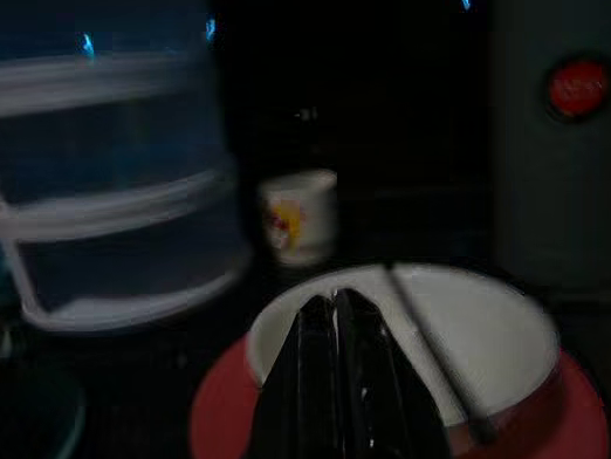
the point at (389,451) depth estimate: 6.3 cm
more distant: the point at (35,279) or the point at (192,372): The point at (35,279)
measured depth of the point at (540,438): 22.9 cm
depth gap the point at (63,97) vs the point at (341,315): 27.0 cm
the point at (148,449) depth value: 26.6 cm
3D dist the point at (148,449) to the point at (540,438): 20.8 cm
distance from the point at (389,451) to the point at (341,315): 3.4 cm
